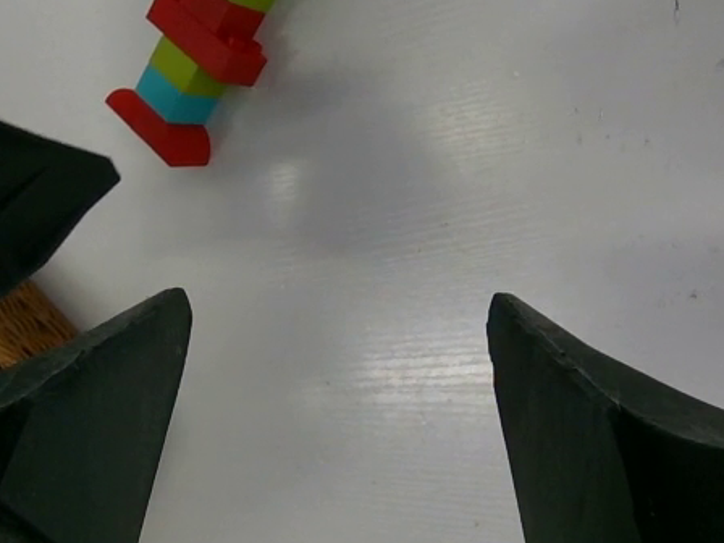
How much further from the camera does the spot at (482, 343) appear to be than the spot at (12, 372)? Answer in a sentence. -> Depth difference is 22.7 cm.
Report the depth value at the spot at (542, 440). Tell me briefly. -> Close to 10.8 cm.
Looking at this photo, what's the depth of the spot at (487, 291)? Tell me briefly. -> 31.8 cm from the camera.
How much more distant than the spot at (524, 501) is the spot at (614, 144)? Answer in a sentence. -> The spot at (614, 144) is farther by 15.9 cm.
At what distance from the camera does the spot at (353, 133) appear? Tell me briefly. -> Maybe 33.5 cm.
